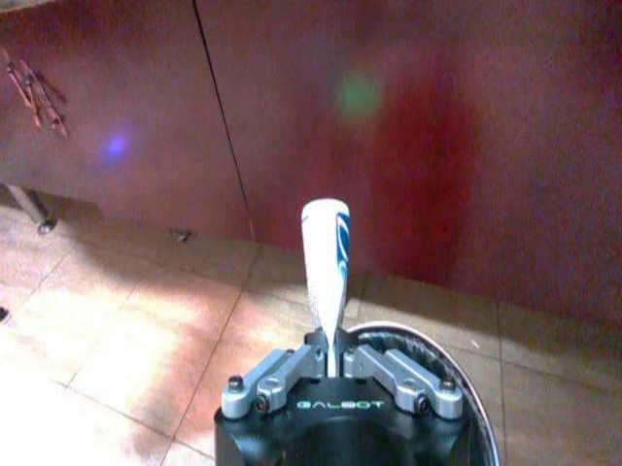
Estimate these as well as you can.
- What's the 3D distance the surface at (257, 260) to the surface at (558, 399), in inches?
= 28
- Would the surface at (47, 410) be more than 12 inches from the camera in this shot? Return a boolean.
= True
- What's the straight distance from the surface at (47, 410) over to the surface at (574, 412), in inches?
= 42
- Does the surface at (175, 392) lie farther from the camera than the surface at (574, 412)? Return a boolean.
= True
- At what distance from the camera does the surface at (537, 443) appear, in inches?
= 22
- Is the surface at (257, 260) more distant from the camera than 64 inches? Return a boolean.
= False
- distance from camera to the surface at (575, 426), in inches?
= 22
